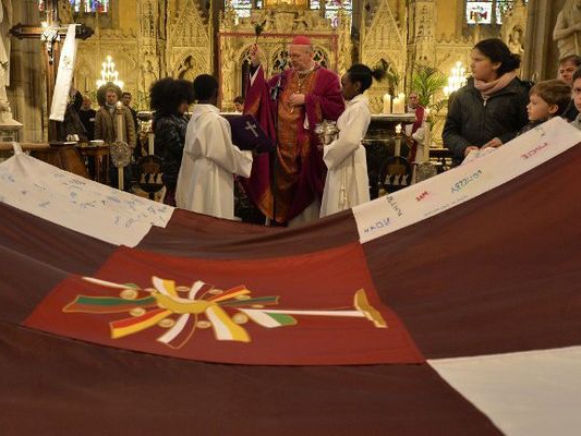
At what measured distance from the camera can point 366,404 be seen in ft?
4.09

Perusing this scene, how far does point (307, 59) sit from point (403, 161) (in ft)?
4.35

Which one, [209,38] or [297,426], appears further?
[209,38]

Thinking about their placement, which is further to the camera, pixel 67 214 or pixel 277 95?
pixel 277 95

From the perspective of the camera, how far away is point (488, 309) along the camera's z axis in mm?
1800

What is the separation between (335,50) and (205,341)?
14.1 metres

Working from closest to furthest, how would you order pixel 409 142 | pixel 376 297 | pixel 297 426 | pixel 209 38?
pixel 297 426 < pixel 376 297 < pixel 409 142 < pixel 209 38

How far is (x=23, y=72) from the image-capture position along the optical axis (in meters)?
9.53

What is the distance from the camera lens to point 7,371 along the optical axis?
135 centimetres

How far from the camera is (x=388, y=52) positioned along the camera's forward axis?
1522 centimetres

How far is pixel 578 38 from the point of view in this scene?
7.30 meters

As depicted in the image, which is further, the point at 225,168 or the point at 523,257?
the point at 225,168

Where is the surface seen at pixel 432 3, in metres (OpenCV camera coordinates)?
(3.26, -4.93, 15.34)

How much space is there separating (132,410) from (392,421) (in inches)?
18.4

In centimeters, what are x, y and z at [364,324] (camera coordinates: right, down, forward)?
(20, 29, 180)

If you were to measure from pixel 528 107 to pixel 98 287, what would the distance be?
231cm

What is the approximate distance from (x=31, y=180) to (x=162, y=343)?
1716 mm

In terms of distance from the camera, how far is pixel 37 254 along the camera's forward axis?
2283mm

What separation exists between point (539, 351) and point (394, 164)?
4447 mm

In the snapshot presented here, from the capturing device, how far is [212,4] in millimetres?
15917

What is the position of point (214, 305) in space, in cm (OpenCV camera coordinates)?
(-22, 25, 193)

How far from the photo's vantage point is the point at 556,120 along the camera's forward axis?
265 centimetres

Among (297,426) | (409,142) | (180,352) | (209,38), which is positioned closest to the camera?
(297,426)
